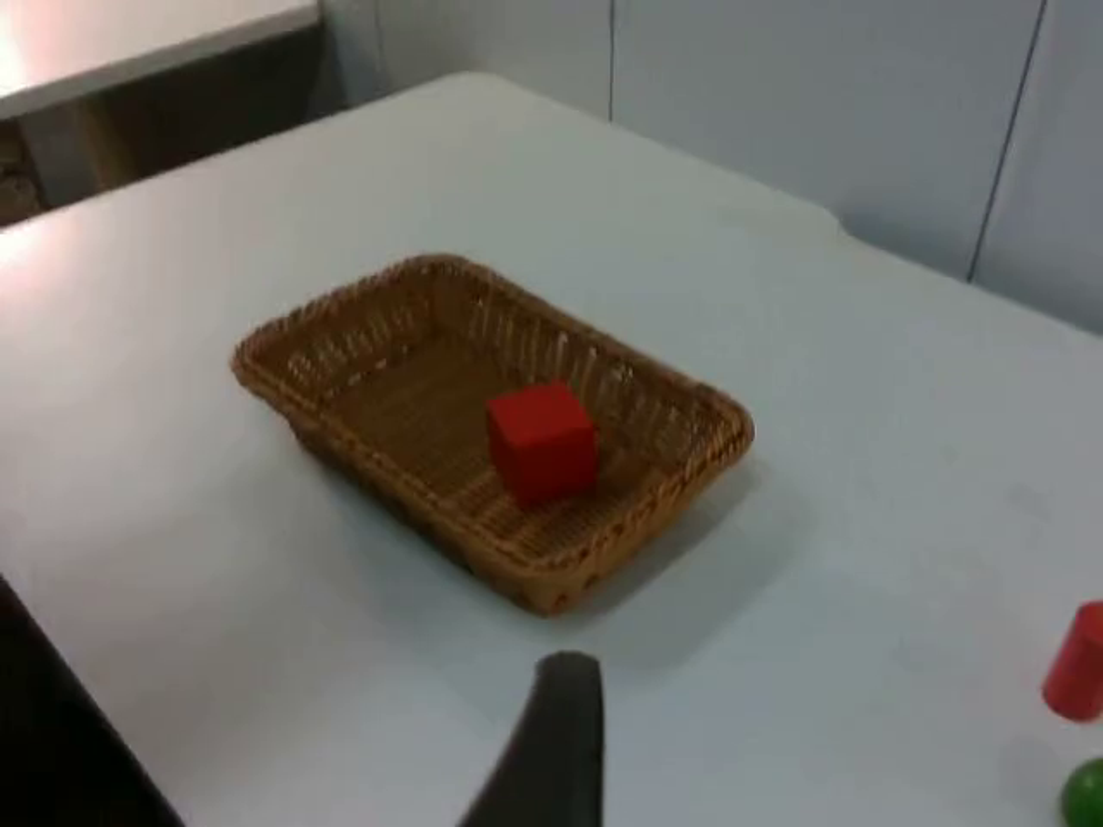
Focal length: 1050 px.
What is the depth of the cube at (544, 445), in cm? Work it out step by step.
Actual size ≈ 6.9 cm
Opposite edges: (527, 386), (560, 498)
Size in pixels = √((560 − 527)² + (498 − 386)²) = 117 px
Distance from the camera = focal length × actual size / size in pixels = 1050 × 6.9 / 117 = 61.9 cm
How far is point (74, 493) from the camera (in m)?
0.65
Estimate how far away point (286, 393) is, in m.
0.62
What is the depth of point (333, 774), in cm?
49.3
